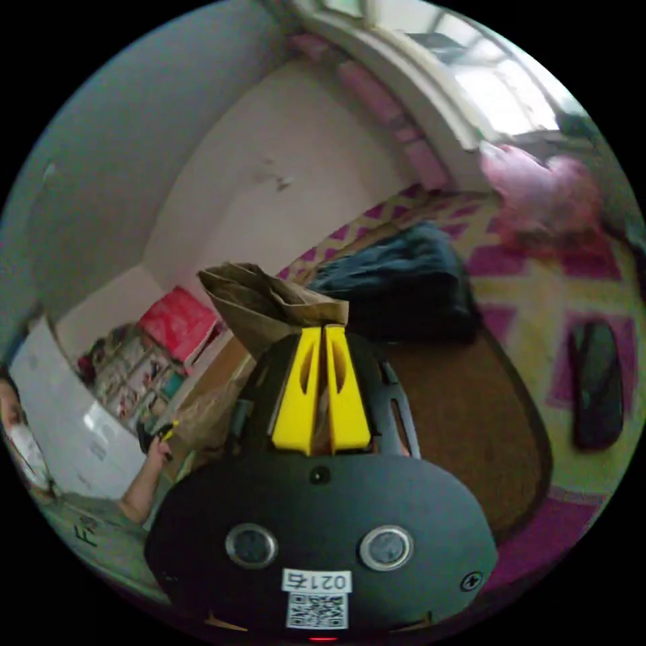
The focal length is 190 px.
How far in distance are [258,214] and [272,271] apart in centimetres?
69.0

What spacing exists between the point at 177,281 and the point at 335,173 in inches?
113.45

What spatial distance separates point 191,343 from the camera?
2469 millimetres

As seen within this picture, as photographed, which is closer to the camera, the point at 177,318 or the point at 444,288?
the point at 444,288

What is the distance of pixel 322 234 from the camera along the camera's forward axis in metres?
1.852

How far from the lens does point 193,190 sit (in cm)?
162.1

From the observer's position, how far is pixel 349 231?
175.4cm

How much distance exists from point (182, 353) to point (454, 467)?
10.283ft

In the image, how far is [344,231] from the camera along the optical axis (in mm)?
1767

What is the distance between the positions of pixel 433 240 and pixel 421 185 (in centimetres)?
160.4

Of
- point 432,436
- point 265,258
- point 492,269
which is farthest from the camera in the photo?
point 265,258

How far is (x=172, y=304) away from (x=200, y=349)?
0.885m

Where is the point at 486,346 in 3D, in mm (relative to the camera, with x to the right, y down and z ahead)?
(299, 32, 277)

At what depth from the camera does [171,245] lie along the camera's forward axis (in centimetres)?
213.6

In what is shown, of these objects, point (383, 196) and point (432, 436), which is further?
point (383, 196)

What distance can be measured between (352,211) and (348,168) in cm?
42.7

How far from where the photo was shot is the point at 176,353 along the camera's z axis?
2.273 metres

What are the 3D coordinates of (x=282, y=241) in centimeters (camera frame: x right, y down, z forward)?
(-48.0, -98.0, 196.8)

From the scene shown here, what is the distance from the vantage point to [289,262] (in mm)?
2118

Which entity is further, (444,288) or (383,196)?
(383,196)

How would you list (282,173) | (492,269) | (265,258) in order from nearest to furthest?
(492,269), (282,173), (265,258)

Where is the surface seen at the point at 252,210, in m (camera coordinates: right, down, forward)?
(-0.796, -1.301, 1.767)

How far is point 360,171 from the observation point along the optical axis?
1385mm
